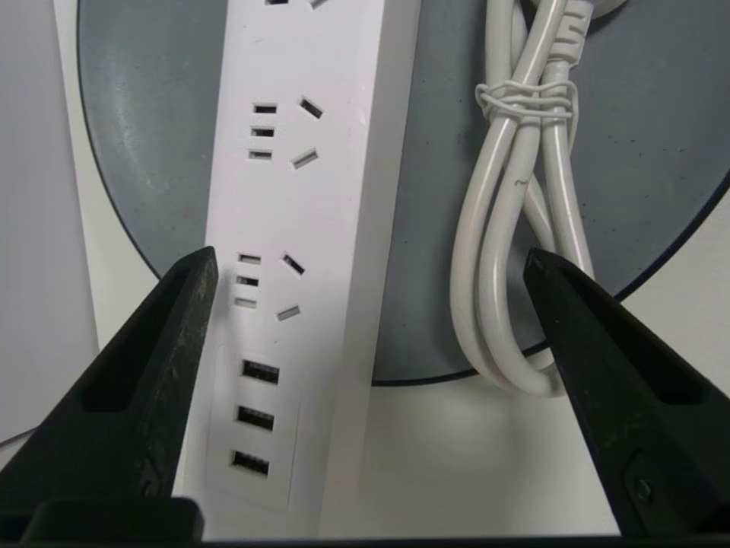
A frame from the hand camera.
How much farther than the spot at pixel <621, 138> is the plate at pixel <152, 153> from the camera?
about 2.2 in
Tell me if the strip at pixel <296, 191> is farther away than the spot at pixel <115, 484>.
yes
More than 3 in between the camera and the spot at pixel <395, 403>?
yes
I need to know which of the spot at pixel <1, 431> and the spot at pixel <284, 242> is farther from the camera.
the spot at pixel <1, 431>
